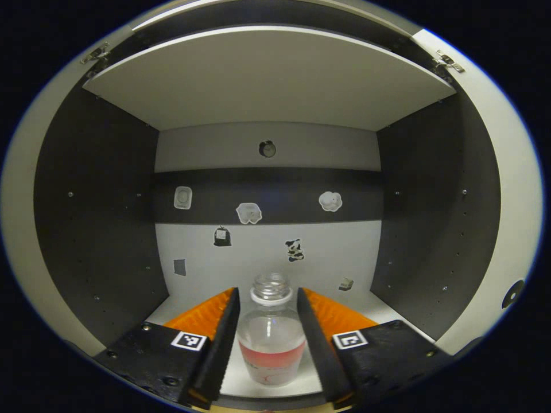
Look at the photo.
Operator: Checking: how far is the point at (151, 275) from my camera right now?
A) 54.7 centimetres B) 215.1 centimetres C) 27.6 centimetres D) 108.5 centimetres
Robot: C)
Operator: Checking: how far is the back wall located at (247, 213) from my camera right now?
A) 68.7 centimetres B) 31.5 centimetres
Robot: B)
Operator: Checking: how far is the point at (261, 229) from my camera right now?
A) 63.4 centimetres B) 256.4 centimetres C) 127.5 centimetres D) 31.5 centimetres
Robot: D)
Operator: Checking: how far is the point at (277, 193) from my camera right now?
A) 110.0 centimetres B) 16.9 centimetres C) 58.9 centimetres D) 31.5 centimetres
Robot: D)
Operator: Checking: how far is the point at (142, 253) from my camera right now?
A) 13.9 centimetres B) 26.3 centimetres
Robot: B)
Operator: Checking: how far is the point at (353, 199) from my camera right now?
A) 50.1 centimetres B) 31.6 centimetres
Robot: B)
